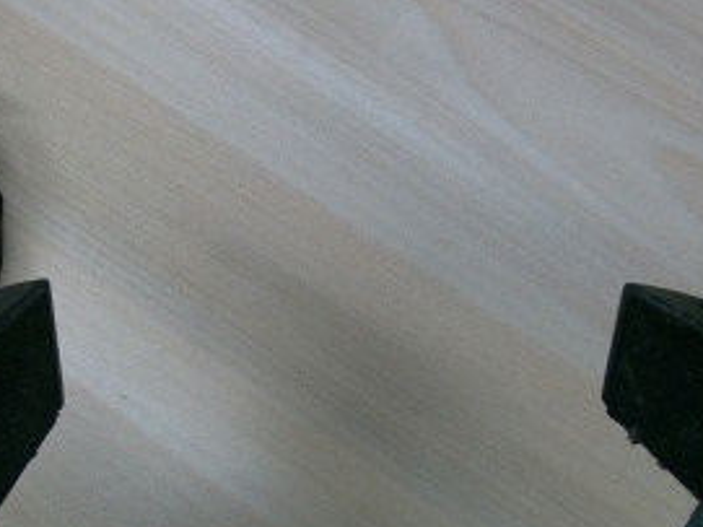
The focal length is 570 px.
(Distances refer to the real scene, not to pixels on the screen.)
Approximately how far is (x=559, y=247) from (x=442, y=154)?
41mm

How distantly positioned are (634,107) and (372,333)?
0.321ft

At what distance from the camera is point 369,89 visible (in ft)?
0.539

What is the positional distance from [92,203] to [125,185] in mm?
11

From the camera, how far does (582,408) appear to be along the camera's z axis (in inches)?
6.33

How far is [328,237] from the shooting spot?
16.0 cm

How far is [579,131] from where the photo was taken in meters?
0.167

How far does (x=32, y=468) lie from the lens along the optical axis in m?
0.148

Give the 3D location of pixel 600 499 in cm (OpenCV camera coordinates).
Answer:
(6.6, 6.3, 15.9)

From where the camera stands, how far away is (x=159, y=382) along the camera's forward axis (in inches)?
6.01

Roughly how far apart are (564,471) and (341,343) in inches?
2.70

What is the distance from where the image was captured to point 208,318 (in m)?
0.155

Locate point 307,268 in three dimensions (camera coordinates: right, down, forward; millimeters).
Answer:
(-13, 1, 158)

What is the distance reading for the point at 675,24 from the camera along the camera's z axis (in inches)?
6.78

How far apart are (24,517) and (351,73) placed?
156 millimetres

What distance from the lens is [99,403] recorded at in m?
0.151

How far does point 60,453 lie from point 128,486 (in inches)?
0.84

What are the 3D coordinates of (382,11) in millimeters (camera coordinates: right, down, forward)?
(9, -73, 167)
